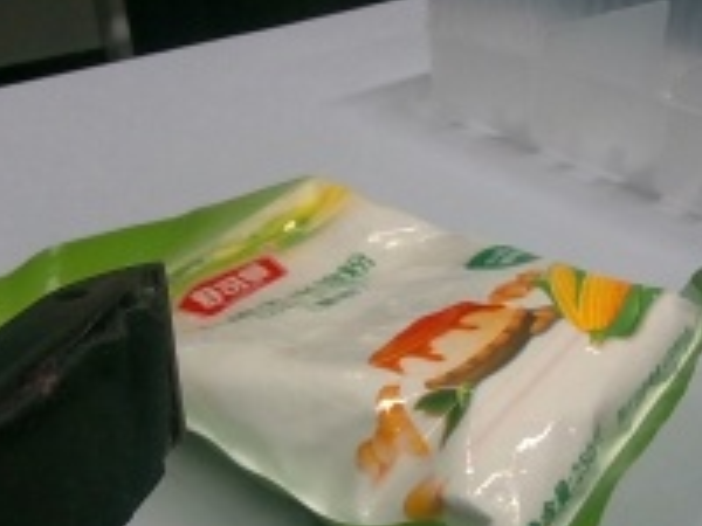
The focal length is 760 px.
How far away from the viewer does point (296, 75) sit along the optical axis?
1.671 ft

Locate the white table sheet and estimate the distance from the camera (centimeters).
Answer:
[173, 113], 45.0 centimeters

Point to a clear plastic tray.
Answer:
(665, 61)

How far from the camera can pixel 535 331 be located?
18.9 cm

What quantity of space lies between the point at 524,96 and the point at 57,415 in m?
0.351

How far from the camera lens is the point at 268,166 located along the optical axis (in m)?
0.391

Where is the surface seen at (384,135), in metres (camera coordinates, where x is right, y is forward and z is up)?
(0.020, 0.421, 0.070)

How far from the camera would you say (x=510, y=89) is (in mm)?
390

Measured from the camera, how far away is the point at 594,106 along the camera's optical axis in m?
0.352

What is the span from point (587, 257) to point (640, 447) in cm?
13.7

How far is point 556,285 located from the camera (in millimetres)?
209

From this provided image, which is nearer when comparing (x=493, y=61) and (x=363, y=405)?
(x=363, y=405)

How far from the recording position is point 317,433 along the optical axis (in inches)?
7.08

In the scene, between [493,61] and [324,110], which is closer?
[493,61]

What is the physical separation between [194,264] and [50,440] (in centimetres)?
21.7

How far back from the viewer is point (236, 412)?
192 mm

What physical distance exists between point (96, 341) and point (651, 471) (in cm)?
18.2

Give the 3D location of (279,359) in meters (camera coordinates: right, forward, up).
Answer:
(-0.017, 0.199, -0.024)

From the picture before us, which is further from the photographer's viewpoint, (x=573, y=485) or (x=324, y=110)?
(x=324, y=110)
